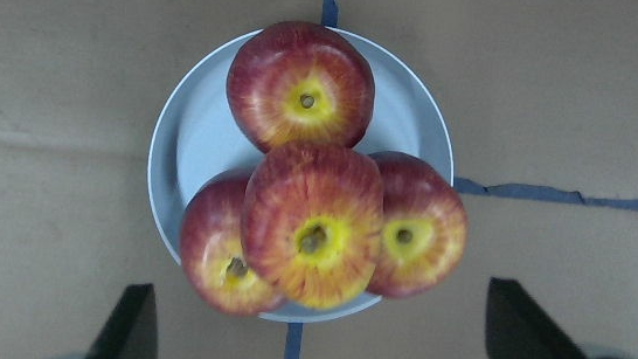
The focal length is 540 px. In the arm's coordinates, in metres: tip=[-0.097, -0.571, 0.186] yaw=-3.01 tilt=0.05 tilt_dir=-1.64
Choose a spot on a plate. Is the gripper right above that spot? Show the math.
Plate: at (199, 142)
Going straight down, the gripper lands at: (308, 239)
Gap right in the picture ≈ -0.060 m
Gap up in the picture ≈ 0.023 m
Picture right, in the arm's axes = (cos(yaw), sin(yaw)) = (cos(-3.01), sin(-3.01)) = (-0.991, -0.131)
Picture up, in the arm's axes = (-sin(yaw), cos(yaw)) = (0.131, -0.991)
Move = gap right × picture right + gap up × picture up = -0.060 × (-0.991, -0.131) + 0.023 × (0.131, -0.991) = (0.062, -0.015) m
Target = tip + move = (-0.097, -0.571) + (0.062, -0.015) = (-0.035, -0.586) m
Length of the move = √(0.062² + (-0.015)²) = 0.064 m
Lined up (within 0.02 m)? 0.064 ≥ 0.02, so no
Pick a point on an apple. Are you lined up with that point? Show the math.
Apple: at (300, 83)
Going straight down, the gripper lands at: (308, 239)
Gap right in the picture ≈ 0.001 m
Gap up in the picture ≈ 0.060 m
Picture right, in the arm's axes = (cos(yaw), sin(yaw)) = (cos(-3.01), sin(-3.01)) = (-0.991, -0.131)
Picture up, in the arm's axes = (-sin(yaw), cos(yaw)) = (0.131, -0.991)
Move = gap right × picture right + gap up × picture up = 0.001 × (-0.991, -0.131) + 0.060 × (0.131, -0.991) = (0.007, -0.060) m
Target = tip + move = (-0.097, -0.571) + (0.007, -0.060) = (-0.090, -0.631) m
Length of the move = √(0.007² + (-0.060)²) = 0.060 m
Lined up (within 0.02 m)? 0.060 ≥ 0.02, so no
